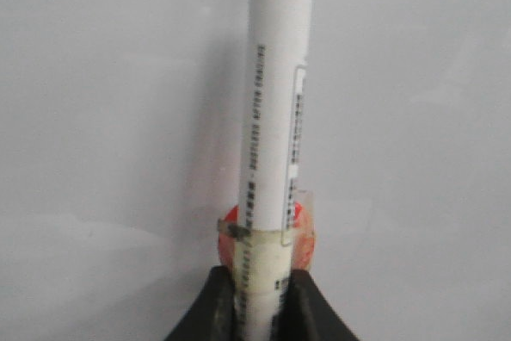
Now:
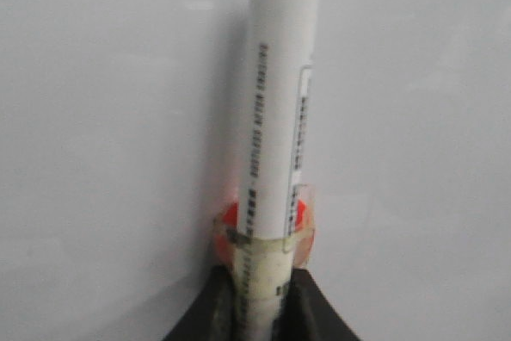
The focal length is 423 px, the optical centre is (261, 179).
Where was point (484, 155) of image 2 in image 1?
[474, 166]
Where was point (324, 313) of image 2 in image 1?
on the gripper
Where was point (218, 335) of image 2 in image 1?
on the gripper
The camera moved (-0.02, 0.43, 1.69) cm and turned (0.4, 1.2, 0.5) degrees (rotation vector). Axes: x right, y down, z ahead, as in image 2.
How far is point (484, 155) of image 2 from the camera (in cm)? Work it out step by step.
Match in image 1: (474, 166)
Lens distortion: small
With the camera's turn undone = (474, 166) rotated by (-0.4, -1.2, -0.5) degrees = (463, 167)
Parallax in x = 463 - 484 = -21 px
Pixels from centre = 463 - 261 = 202 px
Depth = (focal length · move right - pixels from centre · move ahead) / parallax = (423 · (-0.02) - 202 · 1.69) / (-21) = (-8.46 - 341.38) / (-21) = -349.84 / (-21) = 16.7 cm
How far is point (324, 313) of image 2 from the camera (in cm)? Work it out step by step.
Match in image 1: it moves with the camera, so can't triangulate
Estimated depth ≈ 8.8 cm
